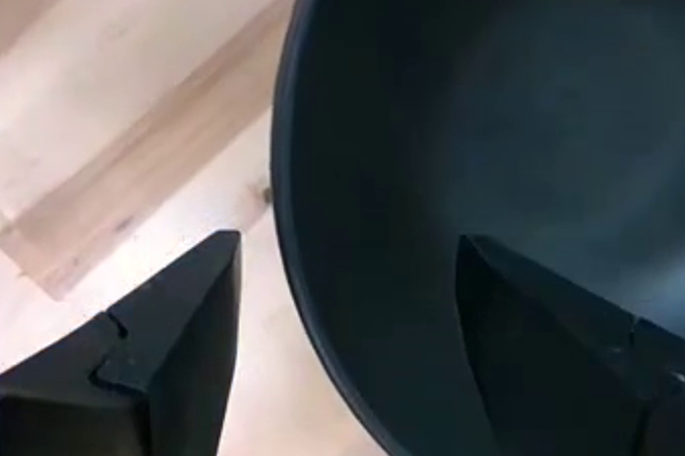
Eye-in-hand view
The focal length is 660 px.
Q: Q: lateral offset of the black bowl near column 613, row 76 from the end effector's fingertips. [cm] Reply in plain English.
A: With respect to the gripper tips, the lateral displacement of the black bowl near column 613, row 76 is 7.0 cm right.
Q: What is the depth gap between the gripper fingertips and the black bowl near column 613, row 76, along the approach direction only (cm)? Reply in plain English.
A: The approach depth from the fingertips to the black bowl near column 613, row 76 is about 6.7 cm.
